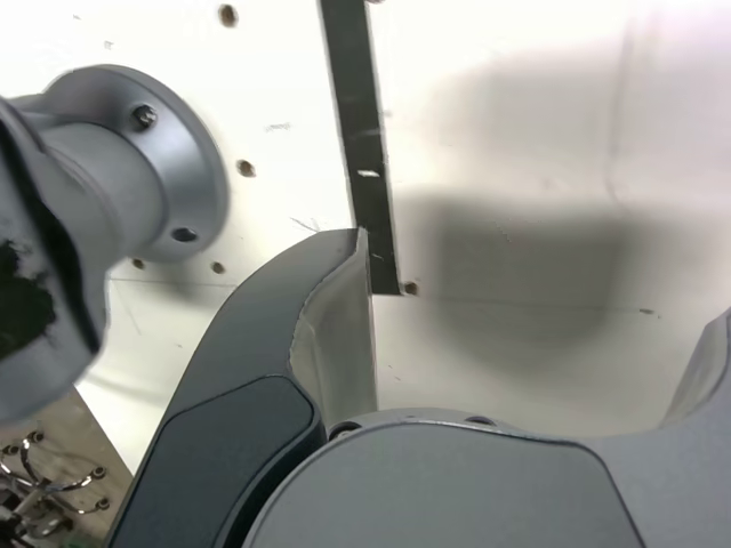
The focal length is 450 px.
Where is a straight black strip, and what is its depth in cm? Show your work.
Pixel: (359, 147)
Edges: (343, 150), (383, 144)
Size in the image = sqrt((383 - 343)^2 + (150 - 144)^2) = 40 px
True size ≈ 1.8 cm
Depth = focal length * true size / size in the image = 450 * 1.8 / 40 = 20.2 cm
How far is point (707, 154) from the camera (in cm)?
16.6
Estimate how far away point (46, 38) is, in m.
0.211
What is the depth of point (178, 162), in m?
0.211
